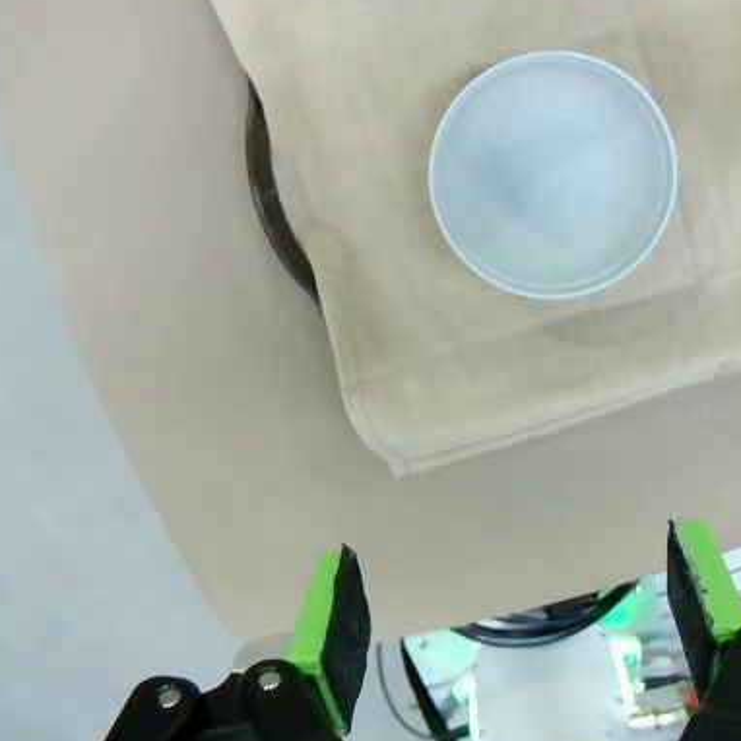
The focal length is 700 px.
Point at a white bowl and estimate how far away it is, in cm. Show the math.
Pixel: (553, 173)
Edges: (429, 175), (677, 175)
Apparent size = 677 − 429 = 248 px
Physical size ≈ 12.2 cm
Depth = focal length × physical size ÷ apparent size = 700 × 12.2 ÷ 248 = 34.4 cm
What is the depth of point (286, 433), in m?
0.39
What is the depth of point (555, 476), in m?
0.42
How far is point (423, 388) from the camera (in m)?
0.38
